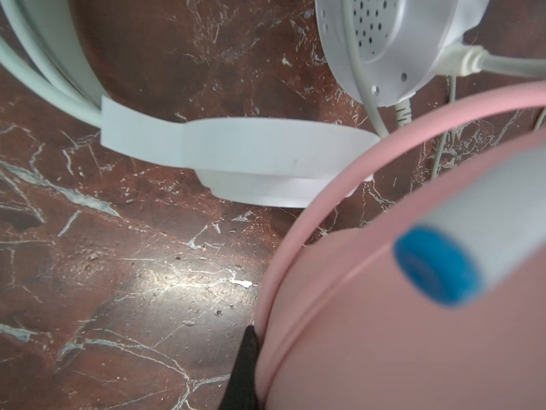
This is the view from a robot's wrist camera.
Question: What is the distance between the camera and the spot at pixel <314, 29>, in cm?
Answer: About 16.6 centimeters

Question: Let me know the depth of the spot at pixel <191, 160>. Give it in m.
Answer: About 0.098 meters

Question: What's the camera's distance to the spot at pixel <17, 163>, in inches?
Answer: About 5.1 inches

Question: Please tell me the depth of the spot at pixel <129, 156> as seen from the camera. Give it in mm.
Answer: About 148 millimeters

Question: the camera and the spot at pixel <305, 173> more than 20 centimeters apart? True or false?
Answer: False

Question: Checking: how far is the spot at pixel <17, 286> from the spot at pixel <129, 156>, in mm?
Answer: About 111 millimeters

